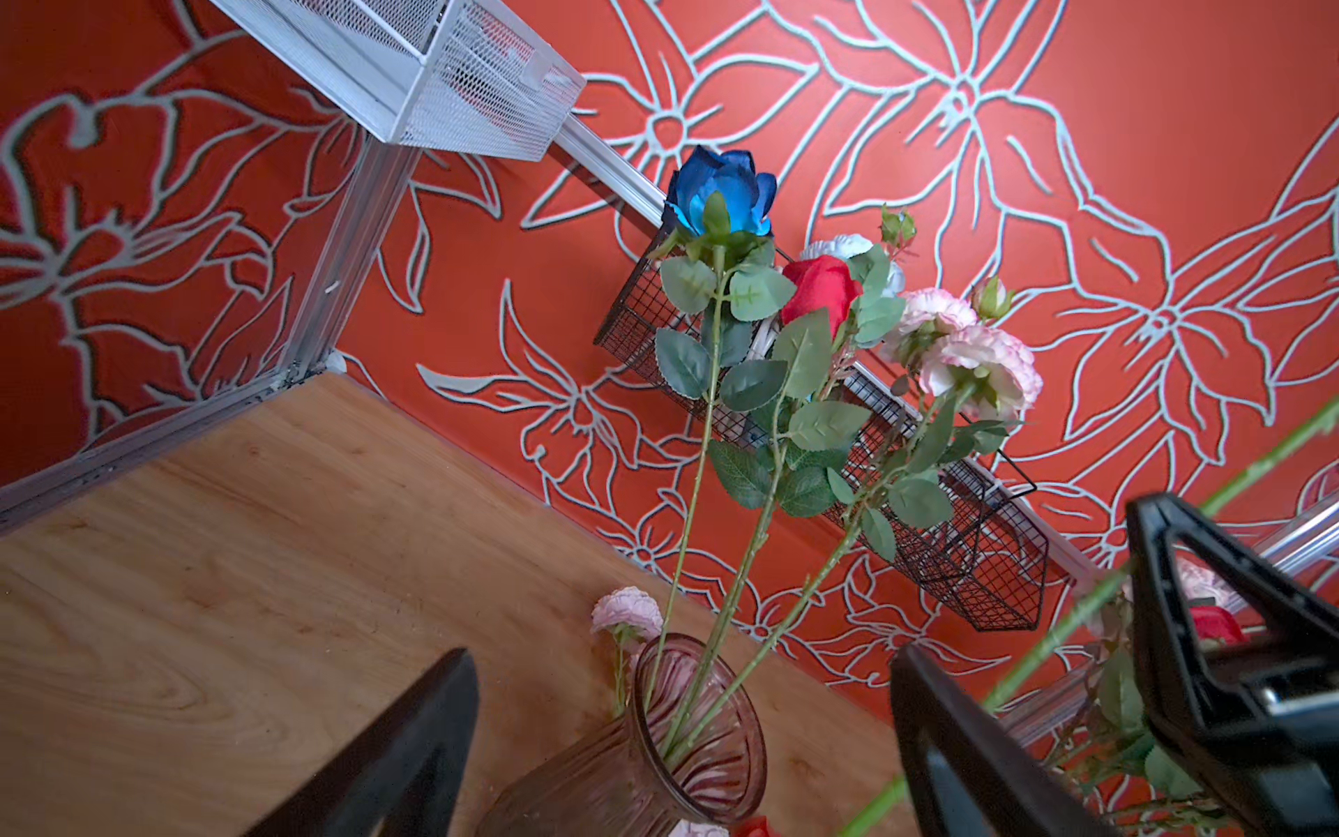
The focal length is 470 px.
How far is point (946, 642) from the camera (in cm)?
76.3
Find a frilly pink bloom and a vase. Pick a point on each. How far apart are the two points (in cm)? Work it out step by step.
Frilly pink bloom: at (630, 608), depth ≈ 51.0 cm
Vase: at (607, 789), depth ≈ 27.6 cm
Gap in the image plane ≈ 1.2 cm
Depth gap = 51.0 - 27.6 = 23.4 cm
Straight-line distance = √(gap in the image plane² + depth gap²) = √(1.2² + 23.4²) = 23.4 cm
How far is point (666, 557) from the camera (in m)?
0.714
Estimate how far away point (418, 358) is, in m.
0.609
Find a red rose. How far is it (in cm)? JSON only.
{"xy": [825, 286], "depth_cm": 30.2}
